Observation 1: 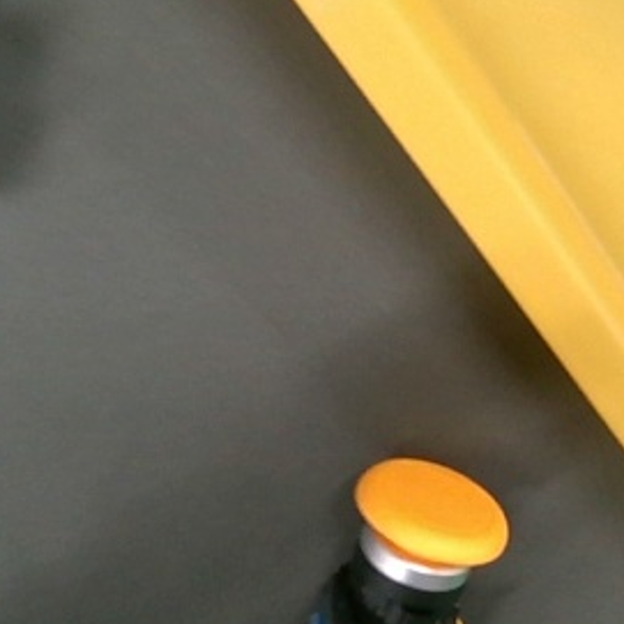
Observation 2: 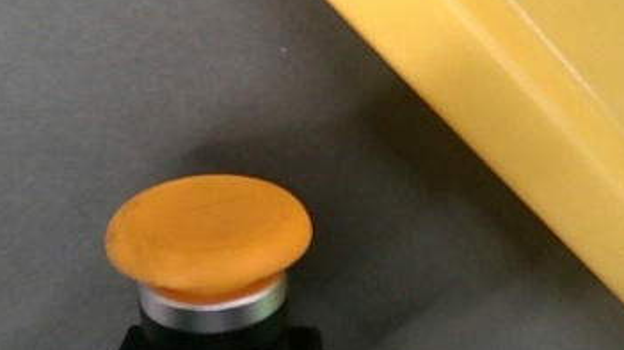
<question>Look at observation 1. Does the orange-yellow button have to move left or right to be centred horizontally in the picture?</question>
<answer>left</answer>
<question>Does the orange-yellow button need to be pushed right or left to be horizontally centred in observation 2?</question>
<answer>right</answer>
